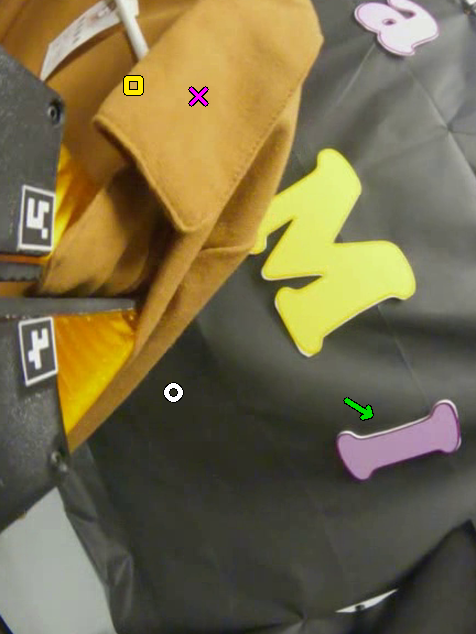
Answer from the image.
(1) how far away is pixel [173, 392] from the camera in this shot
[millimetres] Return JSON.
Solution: {"estimate_mm": 797}
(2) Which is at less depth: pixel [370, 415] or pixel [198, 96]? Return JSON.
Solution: {"estimate": "pixel [198, 96]"}
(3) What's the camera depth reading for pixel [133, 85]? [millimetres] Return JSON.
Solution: {"estimate_mm": 87}
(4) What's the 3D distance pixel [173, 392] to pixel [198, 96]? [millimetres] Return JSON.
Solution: {"estimate_mm": 758}
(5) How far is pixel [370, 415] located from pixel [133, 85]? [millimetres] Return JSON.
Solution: {"estimate_mm": 731}
